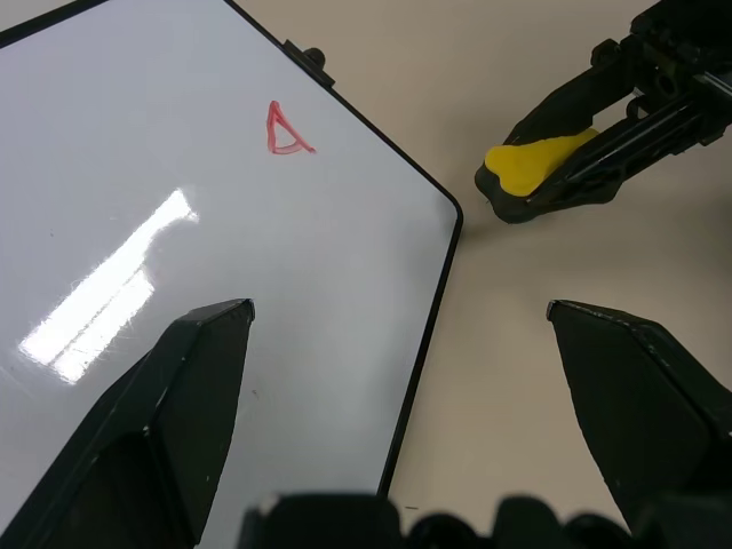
Q1. For this image, is point (388, 416) less than 30 centimetres away from the camera? Return a boolean.
A1. True

Q2. For this image, is point (238, 305) less than 6 centimetres away from the camera? Return a boolean.
A2. False

Q3. For this image, is point (611, 357) less than 10 centimetres away from the camera? Return a boolean.
A3. True

Q4. For this image, is point (140, 387) less than 4 centimetres away from the camera? Return a boolean.
A4. False

Q5. For this image, is point (691, 438) less than 3.3 centimetres away from the camera? Return a boolean.
A5. False

